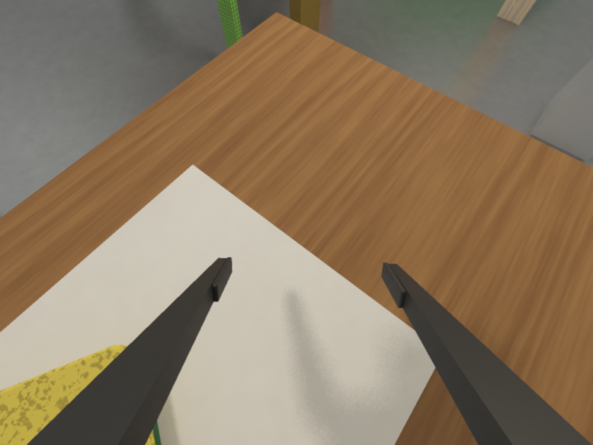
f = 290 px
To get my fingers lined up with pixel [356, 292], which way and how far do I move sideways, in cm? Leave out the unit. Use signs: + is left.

-3.4

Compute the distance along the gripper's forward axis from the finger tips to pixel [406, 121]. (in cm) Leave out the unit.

15.7

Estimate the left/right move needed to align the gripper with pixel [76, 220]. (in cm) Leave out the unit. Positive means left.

+16.9

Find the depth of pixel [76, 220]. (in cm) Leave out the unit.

21.7

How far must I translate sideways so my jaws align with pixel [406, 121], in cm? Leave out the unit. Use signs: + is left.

-9.1

